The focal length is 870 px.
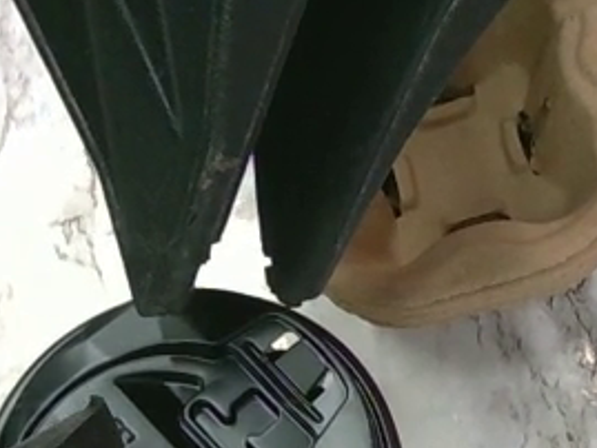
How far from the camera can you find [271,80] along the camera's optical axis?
143mm

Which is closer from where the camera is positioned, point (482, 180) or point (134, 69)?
point (134, 69)

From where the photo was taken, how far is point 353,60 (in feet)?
0.56

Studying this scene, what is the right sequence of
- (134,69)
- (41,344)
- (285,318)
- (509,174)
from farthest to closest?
(41,344), (509,174), (285,318), (134,69)

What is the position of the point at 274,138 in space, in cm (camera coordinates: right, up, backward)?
(-0.5, 1.8, -18.8)

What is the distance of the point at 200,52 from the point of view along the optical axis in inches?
5.66

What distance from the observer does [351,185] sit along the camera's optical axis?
0.571 feet

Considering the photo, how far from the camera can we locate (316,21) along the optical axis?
0.18 m

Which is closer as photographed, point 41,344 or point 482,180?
point 482,180

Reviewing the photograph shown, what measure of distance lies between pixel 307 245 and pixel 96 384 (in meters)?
0.05

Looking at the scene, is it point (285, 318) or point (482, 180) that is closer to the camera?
point (285, 318)

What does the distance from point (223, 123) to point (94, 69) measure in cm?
3.6

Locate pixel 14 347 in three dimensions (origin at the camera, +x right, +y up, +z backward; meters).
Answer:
(-0.106, -0.047, -0.335)

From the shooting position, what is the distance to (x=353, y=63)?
17.2cm

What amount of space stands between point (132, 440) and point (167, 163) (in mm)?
61

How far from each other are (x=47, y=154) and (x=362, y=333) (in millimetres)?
148

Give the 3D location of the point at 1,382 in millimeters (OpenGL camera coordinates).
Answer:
(-110, -59, -332)

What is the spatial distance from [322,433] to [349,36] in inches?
3.10

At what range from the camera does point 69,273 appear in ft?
1.11

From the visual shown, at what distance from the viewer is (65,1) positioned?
16.5 cm

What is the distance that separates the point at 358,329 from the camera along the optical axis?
299 mm

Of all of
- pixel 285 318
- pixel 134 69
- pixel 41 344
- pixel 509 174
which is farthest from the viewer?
pixel 41 344

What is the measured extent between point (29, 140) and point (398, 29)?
23.4 centimetres
